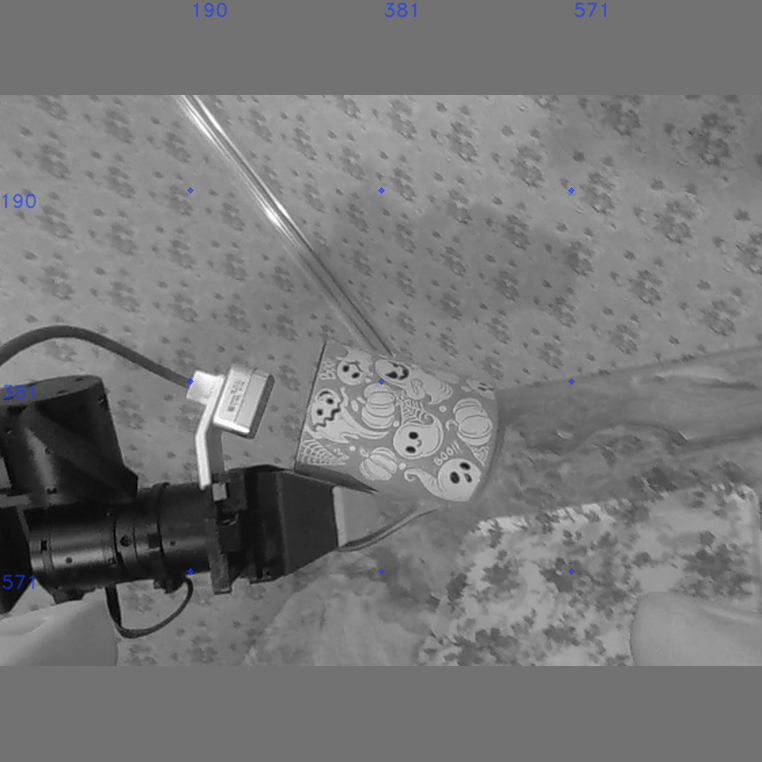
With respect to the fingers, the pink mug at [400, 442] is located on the right.
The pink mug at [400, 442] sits 29.9 centimetres from the camera.
